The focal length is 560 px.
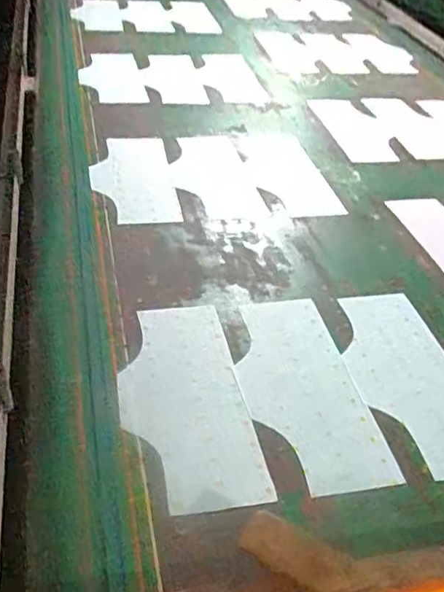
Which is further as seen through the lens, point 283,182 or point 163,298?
point 283,182

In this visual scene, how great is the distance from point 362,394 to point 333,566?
0.895 ft

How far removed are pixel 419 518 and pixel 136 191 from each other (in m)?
0.83

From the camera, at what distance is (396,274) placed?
937 mm

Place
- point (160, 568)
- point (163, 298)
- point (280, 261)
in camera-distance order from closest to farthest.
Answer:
point (160, 568) → point (163, 298) → point (280, 261)

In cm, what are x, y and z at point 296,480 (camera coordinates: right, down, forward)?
(8.2, 20.4, 61.9)

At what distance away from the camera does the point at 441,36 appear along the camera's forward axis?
1.90 metres

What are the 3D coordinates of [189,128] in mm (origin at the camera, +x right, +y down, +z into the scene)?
(-78, -403, 1362)

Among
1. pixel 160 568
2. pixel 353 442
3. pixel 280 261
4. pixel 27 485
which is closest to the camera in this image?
pixel 160 568

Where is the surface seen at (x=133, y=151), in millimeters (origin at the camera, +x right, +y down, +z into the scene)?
(-189, -307, 1194)

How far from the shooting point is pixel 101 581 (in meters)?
0.51

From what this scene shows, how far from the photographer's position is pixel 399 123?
1.45 meters

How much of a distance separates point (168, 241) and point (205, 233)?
71 millimetres

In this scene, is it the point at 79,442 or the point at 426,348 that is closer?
the point at 79,442

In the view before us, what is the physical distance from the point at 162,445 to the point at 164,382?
0.09 metres

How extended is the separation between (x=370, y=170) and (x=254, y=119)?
316mm

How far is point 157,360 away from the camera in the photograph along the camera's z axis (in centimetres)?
74.5

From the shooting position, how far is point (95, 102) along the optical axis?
139.7 centimetres

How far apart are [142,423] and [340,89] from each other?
4.120ft

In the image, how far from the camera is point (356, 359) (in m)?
0.77

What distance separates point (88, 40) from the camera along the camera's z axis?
67.60 inches

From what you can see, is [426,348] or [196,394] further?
[426,348]

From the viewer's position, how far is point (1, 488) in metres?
0.58
